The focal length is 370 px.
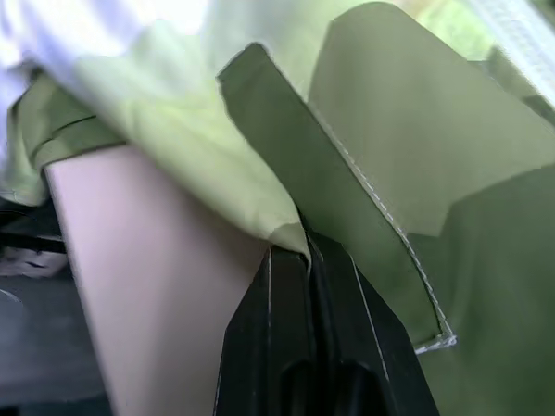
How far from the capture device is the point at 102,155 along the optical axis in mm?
119

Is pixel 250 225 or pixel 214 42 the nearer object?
pixel 250 225

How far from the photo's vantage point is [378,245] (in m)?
0.087

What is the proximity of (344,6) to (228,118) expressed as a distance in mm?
46

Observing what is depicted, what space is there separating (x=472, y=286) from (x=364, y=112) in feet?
0.166

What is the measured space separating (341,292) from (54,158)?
0.106 m

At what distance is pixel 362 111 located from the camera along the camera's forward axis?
0.098 metres

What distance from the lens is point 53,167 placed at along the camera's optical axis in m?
0.121

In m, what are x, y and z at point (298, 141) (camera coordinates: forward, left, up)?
(0.099, -0.006, 0.018)

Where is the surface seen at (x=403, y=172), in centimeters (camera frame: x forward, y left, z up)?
(9.3, -3.2, 0.9)

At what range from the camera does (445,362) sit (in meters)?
0.082

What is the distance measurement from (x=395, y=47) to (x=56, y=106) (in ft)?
0.365

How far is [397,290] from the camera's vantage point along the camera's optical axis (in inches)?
3.41

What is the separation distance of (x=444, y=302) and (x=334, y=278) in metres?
0.032

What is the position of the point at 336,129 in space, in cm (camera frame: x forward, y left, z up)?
(9.8, -1.6, 2.1)

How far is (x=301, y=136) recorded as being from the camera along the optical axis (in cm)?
9.9

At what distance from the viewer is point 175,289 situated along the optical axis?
0.107 metres

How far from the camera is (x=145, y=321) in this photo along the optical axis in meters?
0.104
